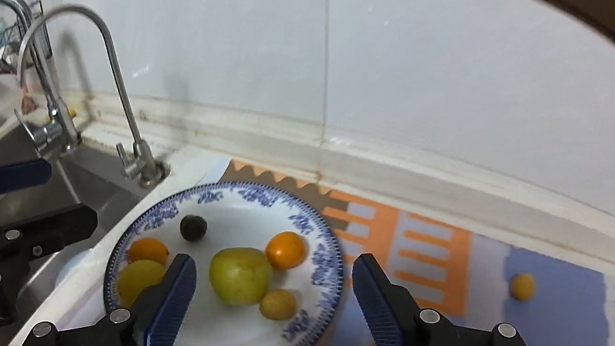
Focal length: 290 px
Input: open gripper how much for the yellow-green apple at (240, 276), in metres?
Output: 0.048 m
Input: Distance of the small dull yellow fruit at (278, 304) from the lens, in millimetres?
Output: 205 mm
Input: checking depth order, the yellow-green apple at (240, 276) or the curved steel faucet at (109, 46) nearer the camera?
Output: the yellow-green apple
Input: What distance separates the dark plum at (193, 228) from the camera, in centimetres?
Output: 26.7 cm
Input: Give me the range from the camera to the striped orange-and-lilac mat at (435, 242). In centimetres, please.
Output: 25.8 cm
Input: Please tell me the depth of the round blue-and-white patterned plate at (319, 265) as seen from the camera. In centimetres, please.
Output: 24.3 cm
